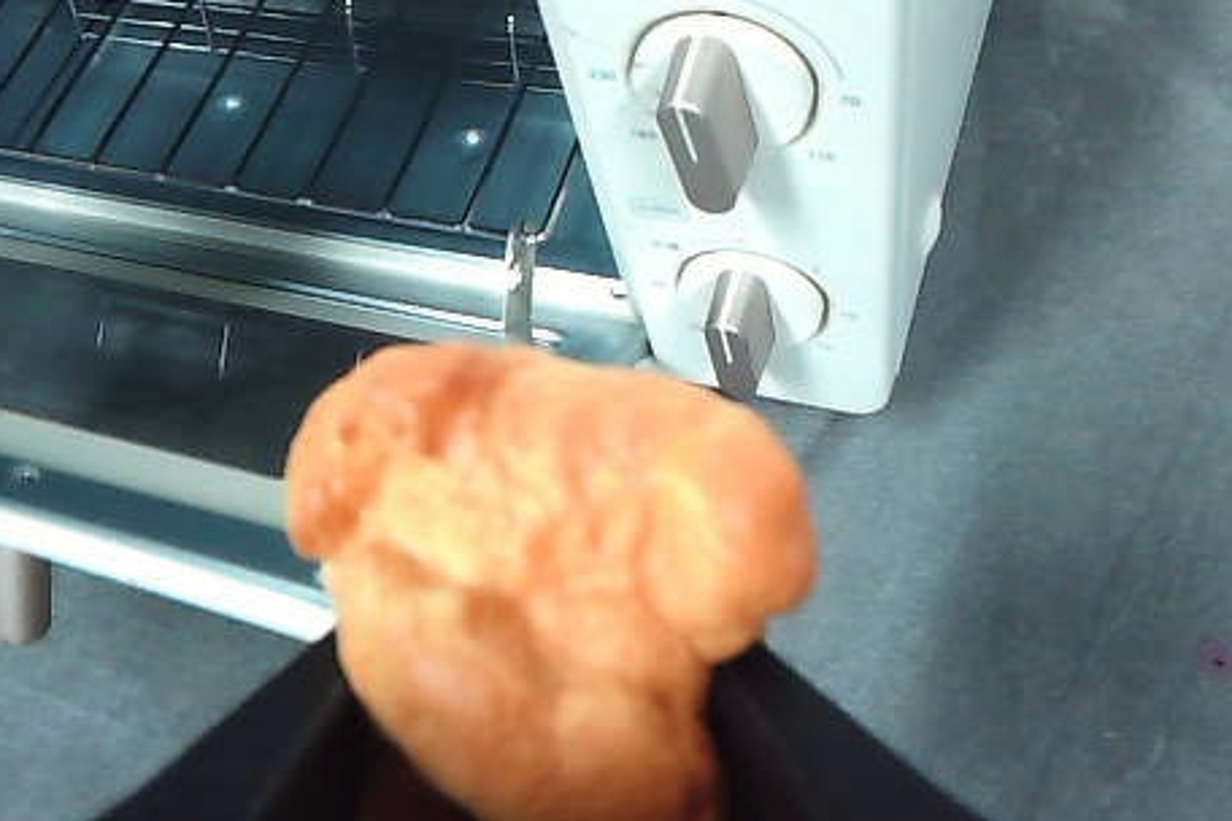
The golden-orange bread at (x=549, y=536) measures 3.6cm across.
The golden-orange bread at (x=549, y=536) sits 9.5cm from the camera.
